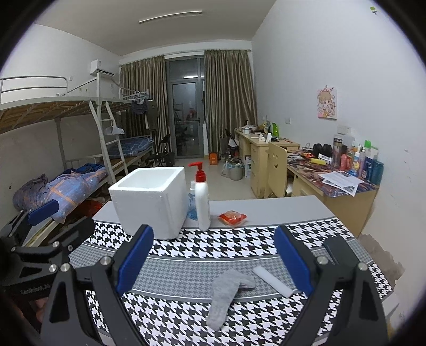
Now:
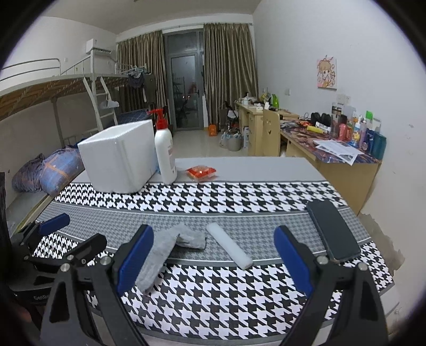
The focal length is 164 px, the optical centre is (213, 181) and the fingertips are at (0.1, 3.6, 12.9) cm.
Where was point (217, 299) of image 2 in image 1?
[274, 322]
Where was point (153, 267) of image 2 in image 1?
[222, 308]
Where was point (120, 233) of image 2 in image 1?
[173, 281]
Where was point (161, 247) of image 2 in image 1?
[227, 293]
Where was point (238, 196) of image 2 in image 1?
[269, 239]
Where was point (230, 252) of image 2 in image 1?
[275, 287]
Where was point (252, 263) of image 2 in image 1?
[292, 292]
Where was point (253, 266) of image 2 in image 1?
[293, 294]
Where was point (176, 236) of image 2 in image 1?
[239, 282]
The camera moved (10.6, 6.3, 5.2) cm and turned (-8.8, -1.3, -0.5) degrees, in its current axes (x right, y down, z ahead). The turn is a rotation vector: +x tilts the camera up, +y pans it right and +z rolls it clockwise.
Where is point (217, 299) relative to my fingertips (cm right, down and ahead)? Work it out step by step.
Same point in image 1: (274, 322)
Lens distortion: too large to triangulate
Depth ≈ 17.8 cm
Right of the camera ≈ 0.6 cm
Down from the camera ≈ 16.0 cm
Offset = (right, down, depth) - fingertips = (0.6, 16.0, 17.8) - (0.1, 3.6, 12.9) = (0.5, 12.4, 4.9) cm
Is that point where the fingertips would close? no
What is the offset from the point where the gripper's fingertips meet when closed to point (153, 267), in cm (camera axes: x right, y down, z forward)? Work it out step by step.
Same point in image 1: (222, 308)
Lens distortion: too large to triangulate
Depth ≈ 20.0 cm
Right of the camera ≈ -8.6 cm
Down from the camera ≈ 12.3 cm
Offset = (right, down, depth) - fingertips = (-8.6, 12.3, 20.0) - (0.1, 3.6, 12.9) = (-8.7, 8.7, 7.1) cm
Is that point where the fingertips would close? no
